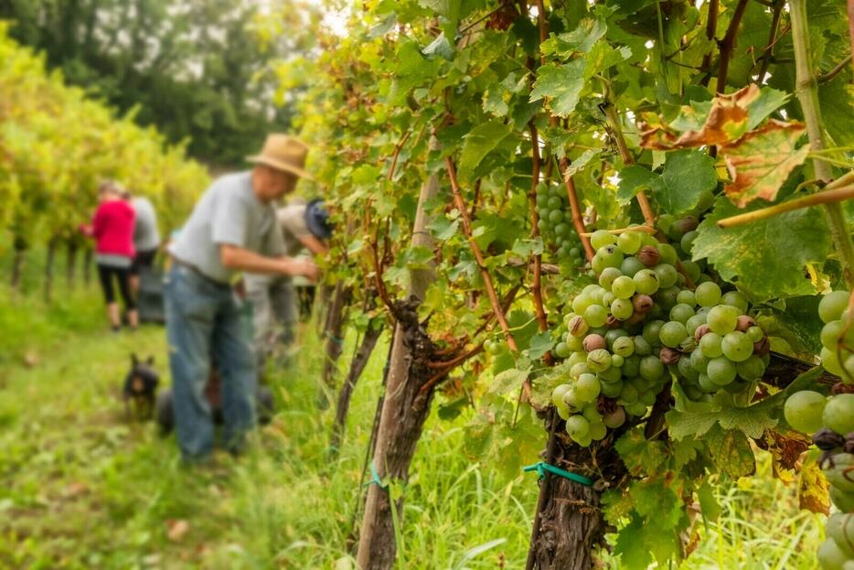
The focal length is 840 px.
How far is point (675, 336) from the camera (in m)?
1.518
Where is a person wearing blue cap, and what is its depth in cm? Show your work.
Location: (282, 286)
Edges: (258, 369), (316, 198)
Apparent span = √((316 - 258)² + (369 - 198)²) = 181 px
True span ≈ 104.3 cm
Distance = focal length × true span / apparent span = 840 × 104.3 / 181 = 484.0 cm
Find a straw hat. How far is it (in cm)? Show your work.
Location: (283, 155)
Edges: (247, 156), (304, 161)
Apparent span = √((304 - 247)² + (161 - 156)²) = 57 px
True span ≈ 29.9 cm
Distance = focal length × true span / apparent span = 840 × 29.9 / 57 = 440.6 cm
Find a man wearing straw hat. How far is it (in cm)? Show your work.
Location: (211, 296)
Edges: (186, 458), (272, 134)
Apparent span = √((272 - 186)² + (458 - 134)²) = 335 px
True span ≈ 179.0 cm
Distance = focal length × true span / apparent span = 840 × 179.0 / 335 = 448.8 cm
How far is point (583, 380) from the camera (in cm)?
156.0
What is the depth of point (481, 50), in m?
1.971
